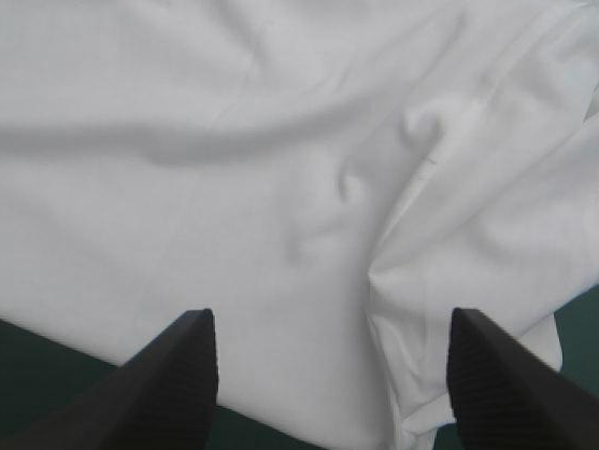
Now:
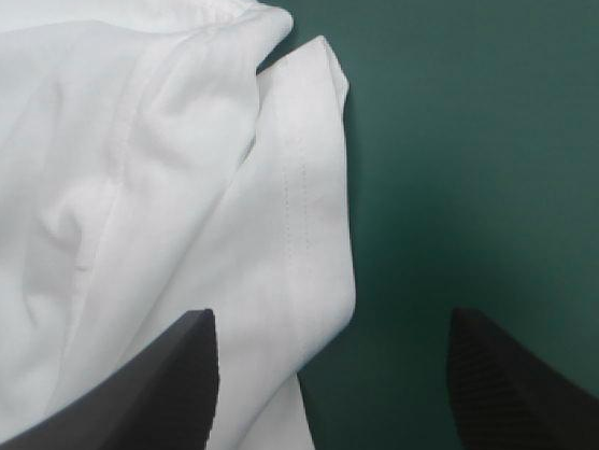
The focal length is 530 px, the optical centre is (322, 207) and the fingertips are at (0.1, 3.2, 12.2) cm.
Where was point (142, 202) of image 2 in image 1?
[505, 123]
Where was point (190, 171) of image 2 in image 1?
[559, 109]
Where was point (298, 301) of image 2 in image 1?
[593, 239]
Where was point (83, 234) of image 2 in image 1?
[444, 135]
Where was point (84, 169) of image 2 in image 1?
[458, 85]
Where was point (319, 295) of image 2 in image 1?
out of view
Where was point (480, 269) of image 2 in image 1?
out of view
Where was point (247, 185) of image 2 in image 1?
[596, 132]
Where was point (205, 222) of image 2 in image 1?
[552, 152]
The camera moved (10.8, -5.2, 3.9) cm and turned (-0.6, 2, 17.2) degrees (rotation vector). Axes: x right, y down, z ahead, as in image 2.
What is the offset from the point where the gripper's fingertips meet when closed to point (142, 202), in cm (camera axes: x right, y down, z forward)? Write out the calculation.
Same point in image 1: (505, 123)
Lens distortion: small
With the camera's turn undone = (505, 123) rotated by (0.6, -2, -17.2) degrees = (452, 71)
Parallax in x = 452 - 142 = 310 px
Pixels from centre = 452 - 322 = 130 px
Depth = (focal length * move right - pixels from centre * move ahead) / parallax = (530 * 10.8 - 130 * 3.9) / 310 = (5724 - 507) / 310 = 5217 / 310 = 16.8 cm
Right of the camera = (x - centre x) * depth / focal length = (142 - 322) * 16.8 / 530 = -5.7 cm
Down from the camera = (y - centre y) * depth / focal length = (202 - 207) * 16.8 / 530 = -0.2 cm
Offset = (right, down, depth) - fingertips = (-5.7, -0.2, 16.8) - (0.1, 3.2, 12.2) = (-5.8, -3.4, 4.6) cm
Between the fingers? no
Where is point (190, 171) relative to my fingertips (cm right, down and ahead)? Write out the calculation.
Same point in image 1: (559, 109)
Lens distortion: small
With the camera's turn undone = (559, 109) rotated by (0.6, -2, -17.2) degrees = (498, 42)
Parallax in x = 498 - 190 = 308 px
Pixels from centre = 498 - 322 = 176 px
Depth = (focal length * move right - pixels from centre * move ahead) / parallax = (530 * 10.8 - 176 * 3.9) / 308 = (5724 - 686.4) / 308 = 5037.6 / 308 = 16.4 cm
Right of the camera = (x - centre x) * depth / focal length = (190 - 322) * 16.4 / 530 = -4.1 cm
Down from the camera = (y - centre y) * depth / focal length = (171 - 207) * 16.4 / 530 = -1.1 cm
Offset = (right, down, depth) - fingertips = (-4.1, -1.1, 16.4) - (0.1, 3.2, 12.2) = (-4.2, -4.3, 4.2) cm
Between the fingers? no
